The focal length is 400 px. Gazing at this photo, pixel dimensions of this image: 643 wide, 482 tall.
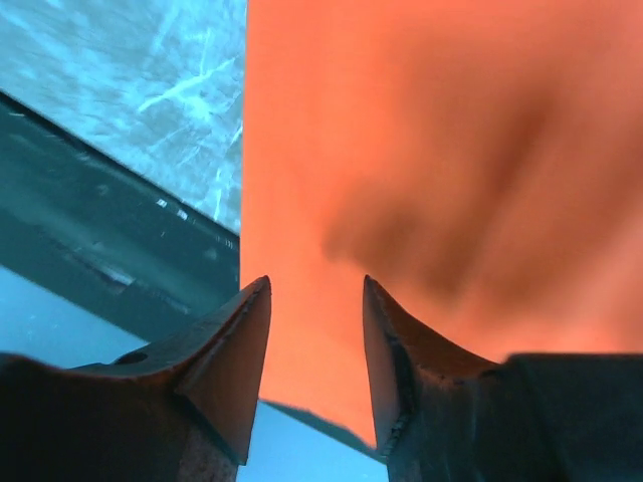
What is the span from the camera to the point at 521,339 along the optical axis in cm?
18.8

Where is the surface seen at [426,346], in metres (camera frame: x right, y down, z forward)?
(0.020, 0.023, 0.083)

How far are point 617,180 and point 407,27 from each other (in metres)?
0.089

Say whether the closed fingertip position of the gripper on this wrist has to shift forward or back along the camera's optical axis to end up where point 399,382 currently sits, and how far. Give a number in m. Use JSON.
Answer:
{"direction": "back", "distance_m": 0.076}

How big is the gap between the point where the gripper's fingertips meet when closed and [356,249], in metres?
0.037

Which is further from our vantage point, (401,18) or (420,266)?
(420,266)

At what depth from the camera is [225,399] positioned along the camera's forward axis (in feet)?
0.294

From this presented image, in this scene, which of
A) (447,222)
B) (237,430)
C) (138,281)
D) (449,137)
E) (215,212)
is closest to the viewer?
(237,430)

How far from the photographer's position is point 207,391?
0.251 ft

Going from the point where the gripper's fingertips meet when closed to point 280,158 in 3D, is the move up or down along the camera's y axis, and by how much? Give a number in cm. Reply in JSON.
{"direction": "up", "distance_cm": 5.1}

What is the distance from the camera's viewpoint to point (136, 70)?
0.156 m

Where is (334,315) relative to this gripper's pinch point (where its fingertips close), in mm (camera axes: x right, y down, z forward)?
(8, 22, 58)

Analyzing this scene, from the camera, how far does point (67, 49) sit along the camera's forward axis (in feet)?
0.514

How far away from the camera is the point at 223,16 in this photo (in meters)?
0.136

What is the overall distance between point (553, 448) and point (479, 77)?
4.78 inches

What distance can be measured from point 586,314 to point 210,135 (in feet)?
0.594

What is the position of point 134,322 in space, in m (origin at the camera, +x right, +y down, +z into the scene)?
(-0.125, 0.054, 0.251)

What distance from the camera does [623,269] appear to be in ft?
0.514

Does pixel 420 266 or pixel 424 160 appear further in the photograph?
pixel 420 266

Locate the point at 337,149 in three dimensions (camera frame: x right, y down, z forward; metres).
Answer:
(0.003, -0.035, 0.153)

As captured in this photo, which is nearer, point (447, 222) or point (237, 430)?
point (237, 430)

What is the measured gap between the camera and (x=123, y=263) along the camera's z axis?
0.725 ft

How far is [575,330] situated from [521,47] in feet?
0.420

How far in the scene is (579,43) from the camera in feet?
0.374

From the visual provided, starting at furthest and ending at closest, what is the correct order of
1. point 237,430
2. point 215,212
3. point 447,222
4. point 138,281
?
point 138,281 > point 215,212 > point 447,222 > point 237,430

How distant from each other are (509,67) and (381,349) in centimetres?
9.5
